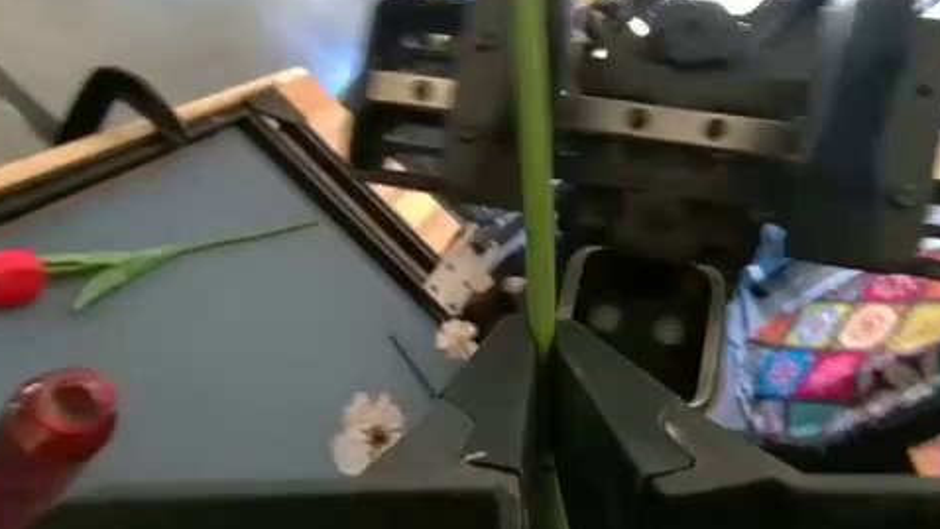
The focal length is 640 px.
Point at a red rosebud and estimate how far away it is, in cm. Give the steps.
Pixel: (0, 274)
Edge pixels: (3, 250), (3, 307)
Apparent size = 307 - 250 = 57 px
True size: about 3.9 cm
Distance = focal length * true size / apparent size = 640 * 3.9 / 57 = 43.8 cm
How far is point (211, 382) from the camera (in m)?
0.515
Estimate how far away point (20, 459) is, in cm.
31.4
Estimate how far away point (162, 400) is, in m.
0.481
